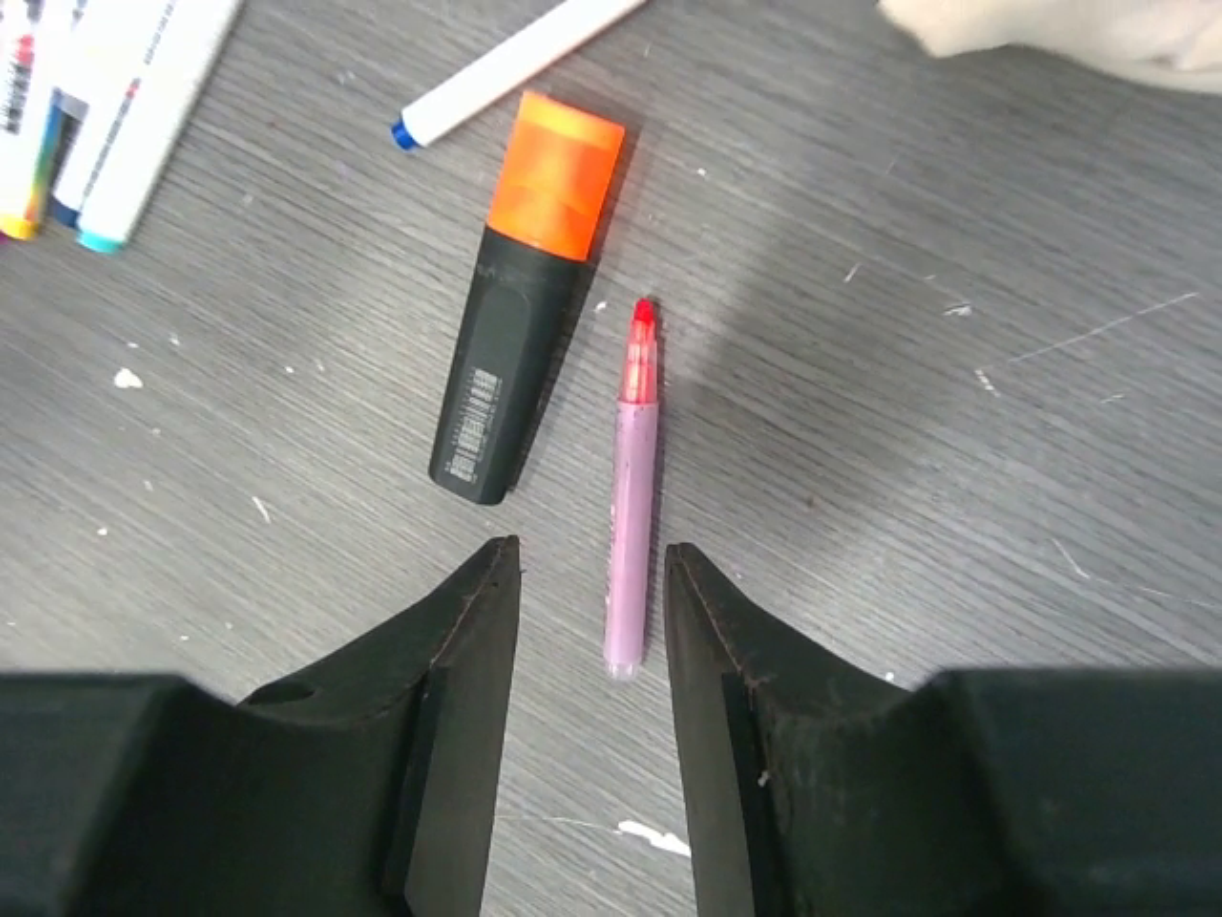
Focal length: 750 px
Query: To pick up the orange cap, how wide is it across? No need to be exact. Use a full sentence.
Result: The physical width of the orange cap comes out to 26 mm.
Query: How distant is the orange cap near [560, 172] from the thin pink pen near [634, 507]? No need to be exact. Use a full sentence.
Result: Between the thin pink pen and the orange cap, the distance is 85 mm.
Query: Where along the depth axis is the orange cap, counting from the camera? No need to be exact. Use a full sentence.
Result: The distance from the camera to the orange cap is 175 mm.
